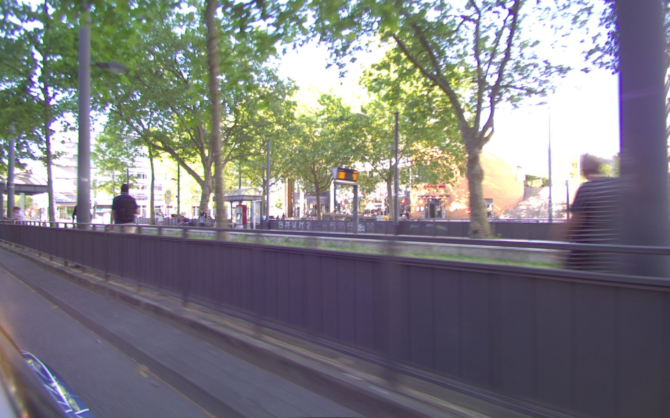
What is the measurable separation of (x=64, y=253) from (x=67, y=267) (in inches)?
14.1

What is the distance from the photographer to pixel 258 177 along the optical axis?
5169 cm

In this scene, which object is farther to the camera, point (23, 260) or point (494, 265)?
point (23, 260)

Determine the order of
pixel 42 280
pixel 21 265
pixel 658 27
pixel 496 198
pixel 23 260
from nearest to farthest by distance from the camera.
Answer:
pixel 658 27
pixel 42 280
pixel 21 265
pixel 23 260
pixel 496 198

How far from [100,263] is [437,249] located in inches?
386

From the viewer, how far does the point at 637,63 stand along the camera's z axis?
64.6 inches

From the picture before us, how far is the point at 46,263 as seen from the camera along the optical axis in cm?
851

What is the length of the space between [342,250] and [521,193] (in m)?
61.0

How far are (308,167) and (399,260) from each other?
3894 cm

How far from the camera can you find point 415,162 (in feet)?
120

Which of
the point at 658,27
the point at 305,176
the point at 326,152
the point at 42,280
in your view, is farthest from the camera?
the point at 305,176

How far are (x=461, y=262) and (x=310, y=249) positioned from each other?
625 centimetres

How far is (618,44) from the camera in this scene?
69.3 inches

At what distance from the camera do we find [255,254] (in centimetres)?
1190

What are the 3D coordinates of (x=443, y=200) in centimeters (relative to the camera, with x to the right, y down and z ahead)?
(1831, -118, 5606)

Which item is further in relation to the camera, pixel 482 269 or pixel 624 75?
pixel 482 269

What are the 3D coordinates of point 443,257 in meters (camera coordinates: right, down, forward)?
(3.52, 1.50, 10.78)

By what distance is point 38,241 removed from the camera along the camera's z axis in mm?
9826

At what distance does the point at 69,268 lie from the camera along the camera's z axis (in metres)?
7.66

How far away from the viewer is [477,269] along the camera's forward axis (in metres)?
8.41

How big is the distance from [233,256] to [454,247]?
7.42 metres

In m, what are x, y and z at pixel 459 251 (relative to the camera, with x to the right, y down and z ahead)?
(4.31, 1.41, 11.61)

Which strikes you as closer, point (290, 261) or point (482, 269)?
point (482, 269)
